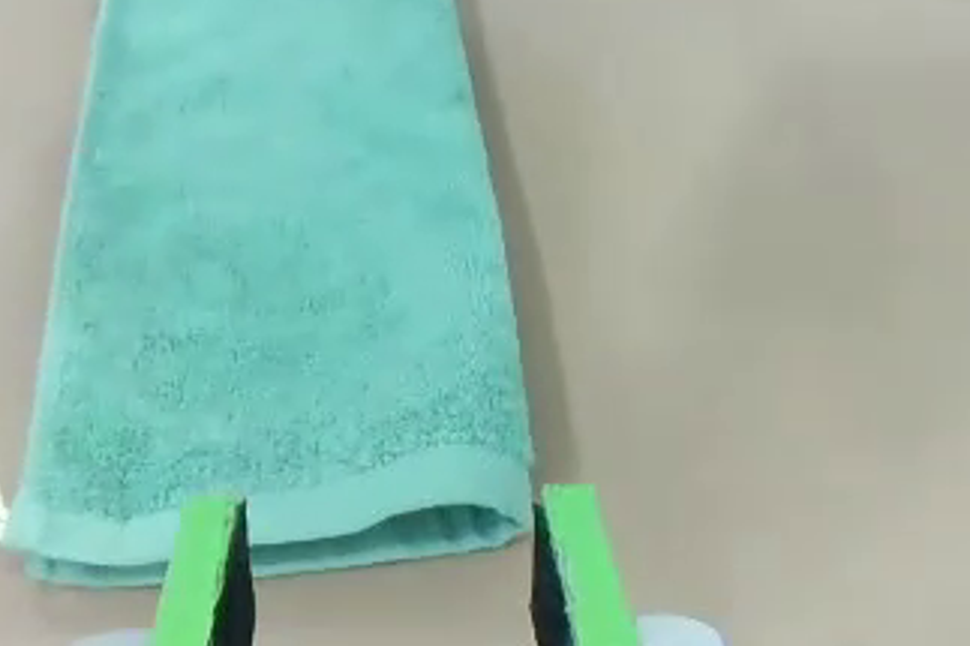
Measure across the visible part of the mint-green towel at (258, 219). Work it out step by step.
True span ≈ 17.1 cm
Edges: (61, 239), (492, 196)
Apparent span = √((492 - 61)² + (239 - 196)²) = 433 px
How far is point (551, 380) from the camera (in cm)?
35.4
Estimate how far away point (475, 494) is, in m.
0.32
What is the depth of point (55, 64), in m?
0.50
